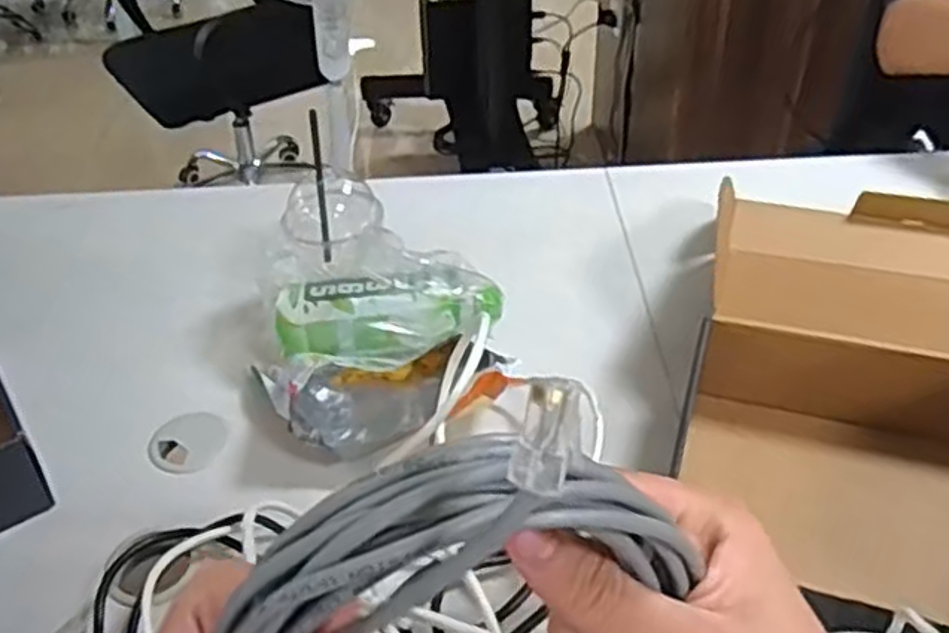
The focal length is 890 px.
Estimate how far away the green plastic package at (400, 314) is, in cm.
76.6
